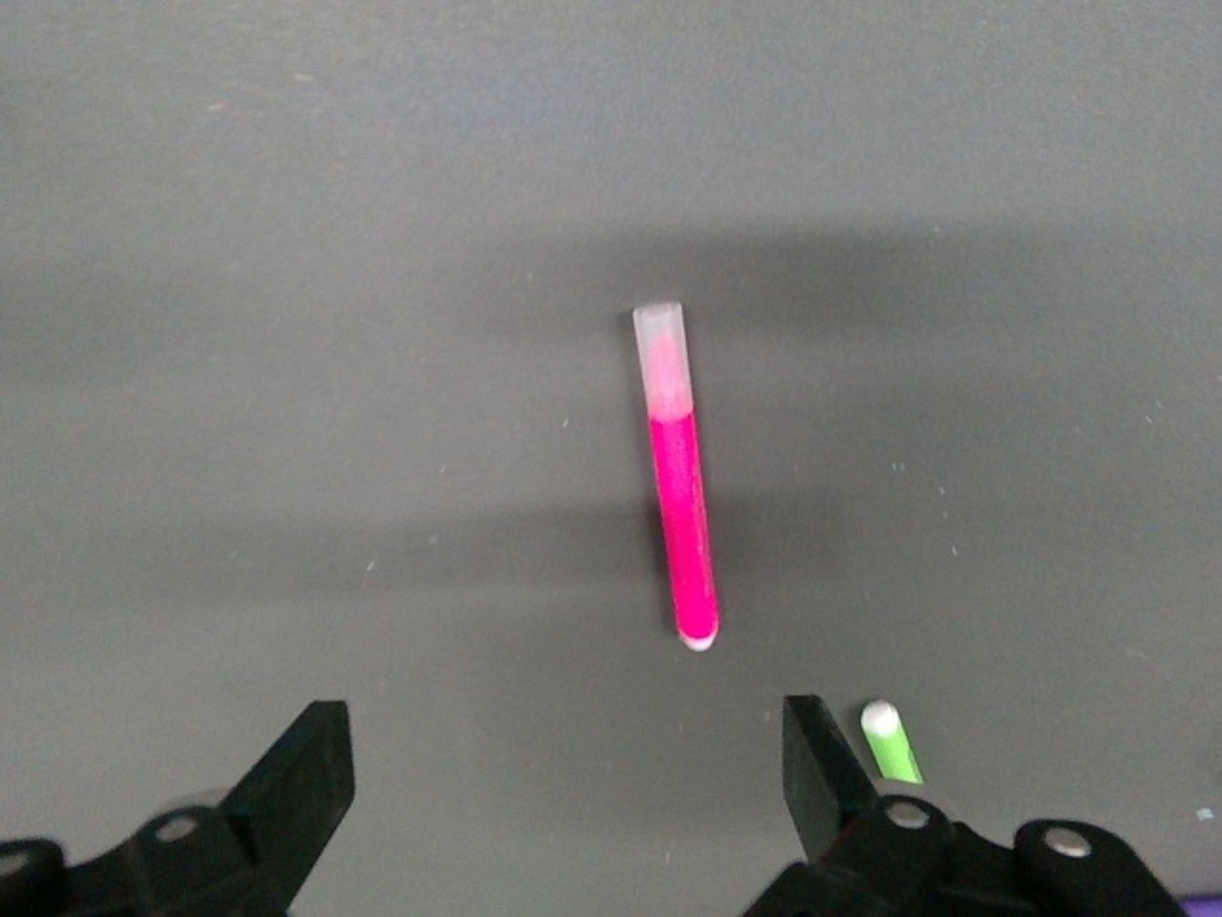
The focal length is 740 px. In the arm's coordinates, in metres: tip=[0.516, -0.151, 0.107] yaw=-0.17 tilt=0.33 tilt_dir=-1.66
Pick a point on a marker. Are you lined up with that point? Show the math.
Marker: pixel (678, 503)
Where the gripper would land: (578, 516)
Offset right in the picture ≈ 0.035 m
Offset up in the picture ≈ 0.008 m
Picture right, in the arm's axes = (cos(yaw), sin(yaw)) = (cos(-0.17), sin(-0.17)) = (0.986, -0.169)
Picture up, in the arm's axes = (-sin(yaw), cos(yaw)) = (0.169, 0.986)
Move = offset right * picture right + offset up * picture up = 0.035 * (0.986, -0.169) + 0.008 * (0.169, 0.986) = (0.036, 0.002) m
Target = tip + move = (0.516, -0.151) + (0.036, 0.002) = (0.552, -0.149) m
Length of the move = sqrt(0.036^2 + 0.002^2) = 0.036 m
Lined up (within 0.02 m)? 0.036 >= 0.02, so no
